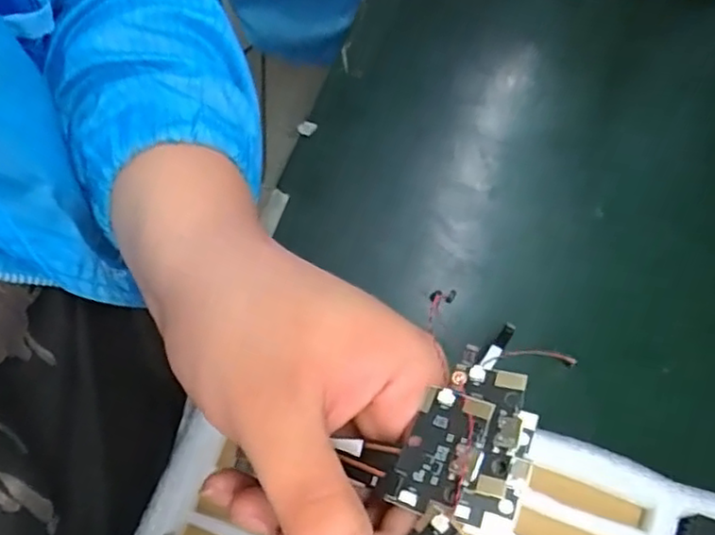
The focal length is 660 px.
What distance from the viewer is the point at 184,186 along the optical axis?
0.242 meters

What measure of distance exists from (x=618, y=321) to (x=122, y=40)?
0.356 meters

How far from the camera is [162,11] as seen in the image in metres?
0.299

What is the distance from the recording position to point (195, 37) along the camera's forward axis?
0.305 meters

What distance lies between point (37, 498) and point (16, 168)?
132mm

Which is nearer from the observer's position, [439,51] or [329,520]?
[329,520]

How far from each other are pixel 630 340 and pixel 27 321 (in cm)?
37.5

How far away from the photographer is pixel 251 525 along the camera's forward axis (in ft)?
0.658

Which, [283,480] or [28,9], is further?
[28,9]

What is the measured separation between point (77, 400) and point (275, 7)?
67.4 cm

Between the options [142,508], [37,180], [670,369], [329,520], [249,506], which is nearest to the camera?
[329,520]

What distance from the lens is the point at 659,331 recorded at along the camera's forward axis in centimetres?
45.9

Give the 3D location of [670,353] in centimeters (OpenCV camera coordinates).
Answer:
(20.5, 5.8, 45.2)

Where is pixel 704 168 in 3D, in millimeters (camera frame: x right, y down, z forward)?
(249, -70, 505)

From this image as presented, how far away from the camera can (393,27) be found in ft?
1.905

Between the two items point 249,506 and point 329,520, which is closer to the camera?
point 329,520

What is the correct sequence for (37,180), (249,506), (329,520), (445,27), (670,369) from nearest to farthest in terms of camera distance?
(329,520), (249,506), (37,180), (670,369), (445,27)

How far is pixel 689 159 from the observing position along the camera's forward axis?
50.8cm

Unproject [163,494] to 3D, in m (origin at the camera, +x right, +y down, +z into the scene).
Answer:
(-0.099, 0.116, 0.325)

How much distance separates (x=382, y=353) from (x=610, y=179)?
360 mm

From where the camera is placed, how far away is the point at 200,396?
0.652ft

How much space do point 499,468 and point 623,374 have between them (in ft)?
0.977

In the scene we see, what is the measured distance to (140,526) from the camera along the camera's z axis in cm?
31.8
